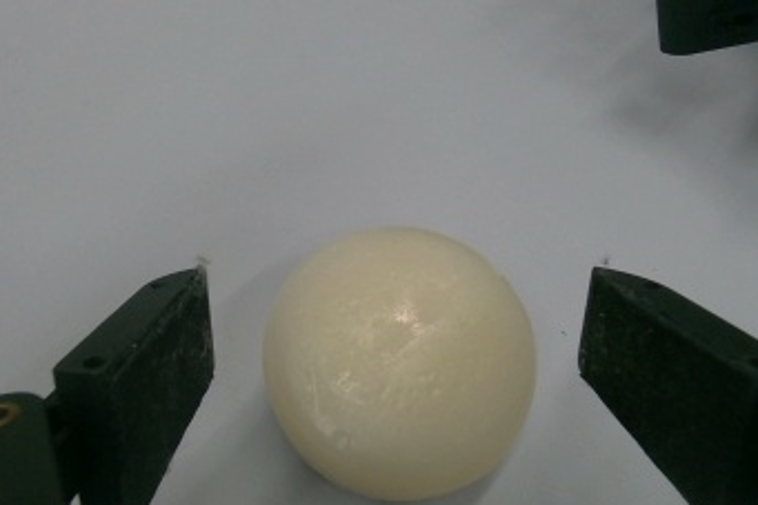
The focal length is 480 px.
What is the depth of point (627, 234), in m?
0.172
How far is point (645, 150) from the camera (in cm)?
19.5
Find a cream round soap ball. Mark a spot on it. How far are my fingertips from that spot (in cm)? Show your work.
Where the fingertips would meet: at (385, 299), depth ≈ 11.4 cm
Cream round soap ball: at (399, 350), depth ≈ 10.7 cm
Forward = object depth − fingertip depth = 10.7 − 11.4 = -0.7 cm
Right of the fingertips ≈ 0.2 cm
Down from the fingertips ≈ 1.1 cm
Total distance = √(forward² + right² + down²) = √((-0.7)² + 0.2² + 1.1²) = 1.3 cm
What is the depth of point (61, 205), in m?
0.168
